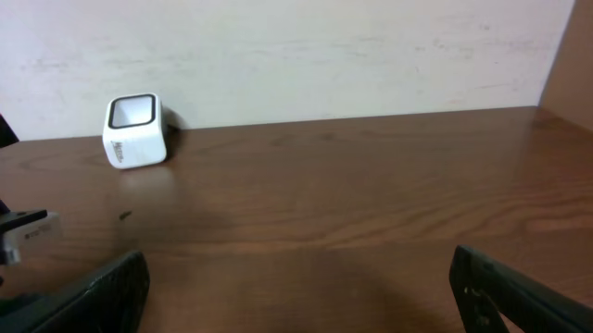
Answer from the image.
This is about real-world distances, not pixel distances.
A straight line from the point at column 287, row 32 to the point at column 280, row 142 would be 193 mm long.
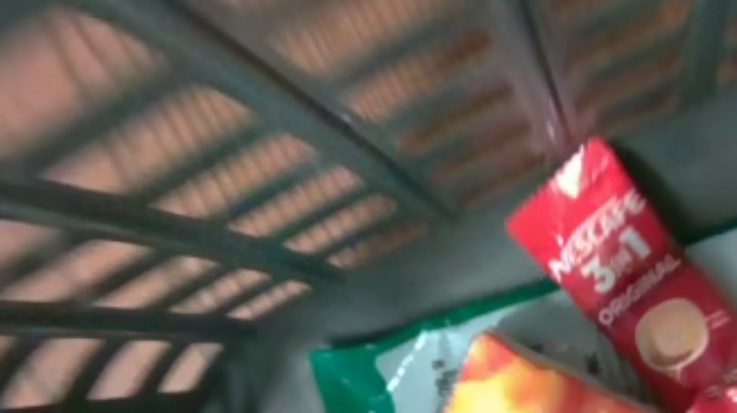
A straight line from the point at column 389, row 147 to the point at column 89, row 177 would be 53 mm long.
